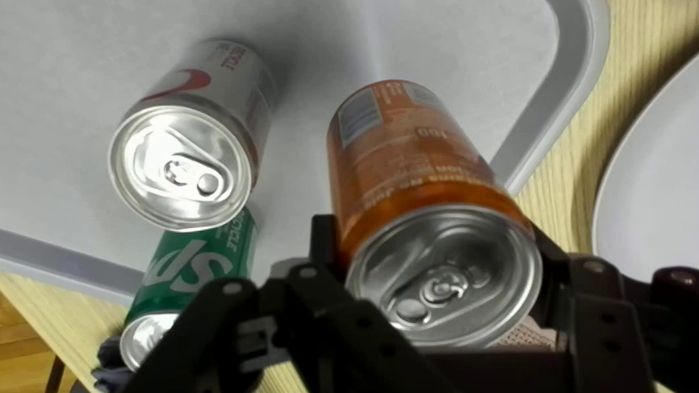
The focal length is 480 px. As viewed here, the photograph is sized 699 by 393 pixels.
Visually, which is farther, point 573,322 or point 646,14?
point 646,14

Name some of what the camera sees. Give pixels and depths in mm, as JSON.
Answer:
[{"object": "tray", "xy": [34, 88], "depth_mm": 265}, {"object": "orange can", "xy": [409, 147], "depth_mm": 152}]

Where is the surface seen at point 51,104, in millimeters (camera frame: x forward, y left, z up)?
(270, 171, 53)

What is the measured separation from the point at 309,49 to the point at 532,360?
21.2 cm

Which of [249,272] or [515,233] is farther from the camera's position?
[249,272]

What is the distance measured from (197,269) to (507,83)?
7.84 inches

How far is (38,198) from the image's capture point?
300 millimetres

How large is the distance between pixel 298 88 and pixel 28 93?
0.15 metres

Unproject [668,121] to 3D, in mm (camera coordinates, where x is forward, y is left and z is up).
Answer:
(297, -191, 45)

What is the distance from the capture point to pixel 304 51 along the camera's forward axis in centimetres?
26.4

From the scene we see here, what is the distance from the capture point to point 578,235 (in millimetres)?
342

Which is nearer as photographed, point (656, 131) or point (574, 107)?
point (574, 107)

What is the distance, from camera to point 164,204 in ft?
0.62

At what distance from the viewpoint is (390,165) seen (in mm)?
147

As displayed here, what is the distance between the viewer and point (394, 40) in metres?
0.26

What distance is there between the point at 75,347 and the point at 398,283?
1.105ft

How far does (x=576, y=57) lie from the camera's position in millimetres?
265

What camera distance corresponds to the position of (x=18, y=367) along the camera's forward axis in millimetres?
1392
